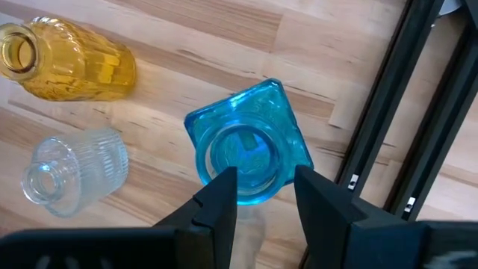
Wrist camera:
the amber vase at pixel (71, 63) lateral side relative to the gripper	Left.
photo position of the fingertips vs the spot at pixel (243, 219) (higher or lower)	Higher.
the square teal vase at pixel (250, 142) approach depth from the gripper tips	1.8cm.
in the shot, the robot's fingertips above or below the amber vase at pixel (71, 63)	Below.
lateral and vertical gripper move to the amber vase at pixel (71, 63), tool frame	Left by 13.0cm and up by 4.3cm.
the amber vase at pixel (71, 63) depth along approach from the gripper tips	7.6cm.
